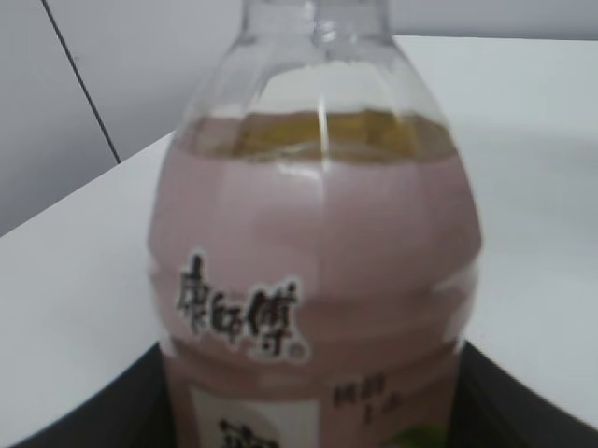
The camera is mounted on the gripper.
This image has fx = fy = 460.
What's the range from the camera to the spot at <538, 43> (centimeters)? 53.9 centimeters.
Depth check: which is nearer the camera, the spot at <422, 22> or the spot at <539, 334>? The spot at <539, 334>.
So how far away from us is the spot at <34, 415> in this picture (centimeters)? 25.7 centimeters.
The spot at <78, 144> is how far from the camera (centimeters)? 53.6 centimeters.
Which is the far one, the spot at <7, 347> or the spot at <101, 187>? The spot at <101, 187>.
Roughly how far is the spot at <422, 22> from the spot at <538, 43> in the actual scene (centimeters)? 17.5 centimeters.
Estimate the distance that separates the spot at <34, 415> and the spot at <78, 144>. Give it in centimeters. 35.4 centimeters.
